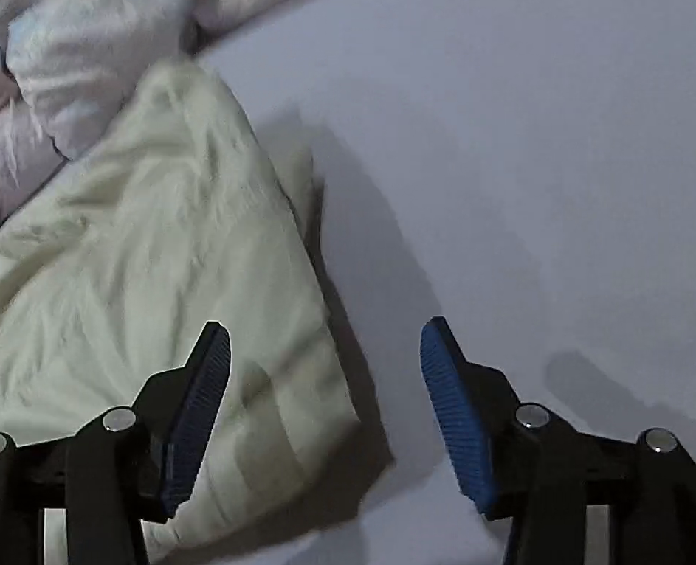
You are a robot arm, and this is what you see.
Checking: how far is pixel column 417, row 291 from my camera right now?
21cm.
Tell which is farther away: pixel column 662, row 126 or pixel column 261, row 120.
Pixel column 261, row 120.
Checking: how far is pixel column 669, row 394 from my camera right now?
14cm.
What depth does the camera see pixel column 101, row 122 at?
41cm.
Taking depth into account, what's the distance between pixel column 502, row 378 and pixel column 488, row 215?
14cm.
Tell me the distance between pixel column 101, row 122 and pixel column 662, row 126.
49cm.
